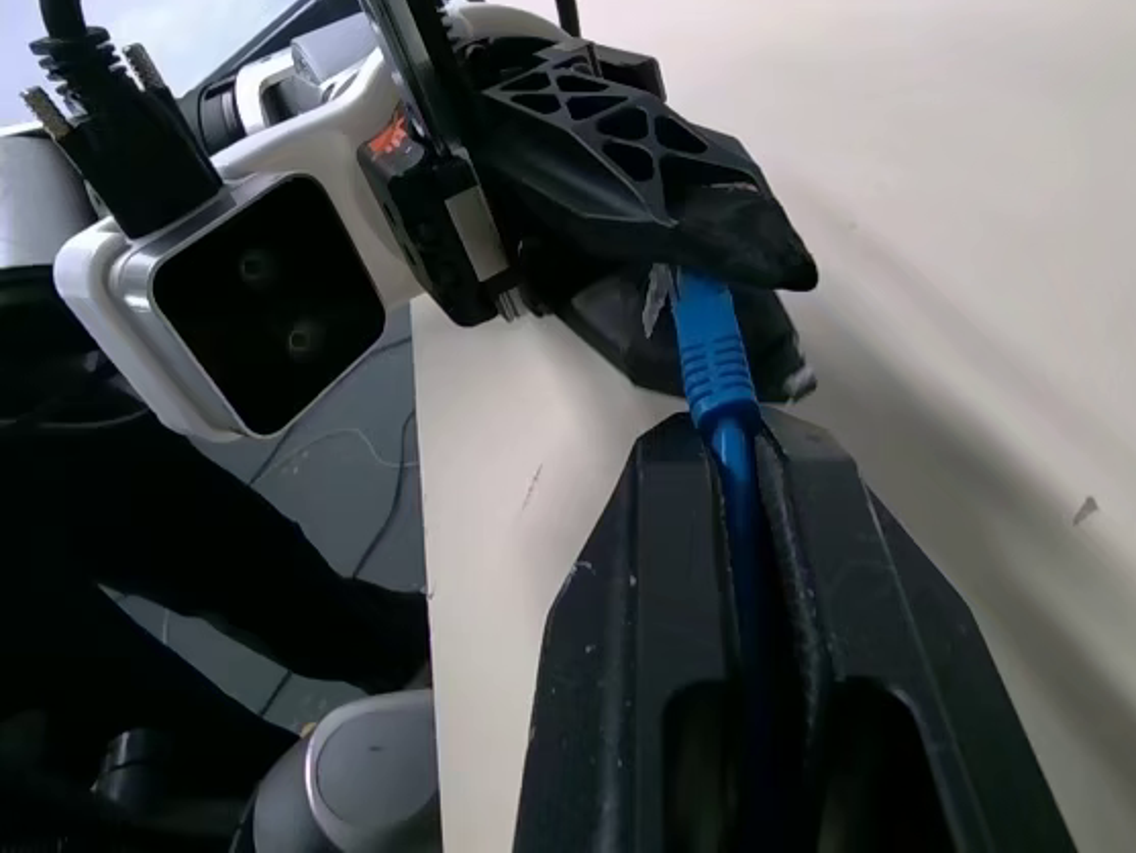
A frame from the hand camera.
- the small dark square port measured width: 3.8 cm
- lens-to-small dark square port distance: 15.7 cm
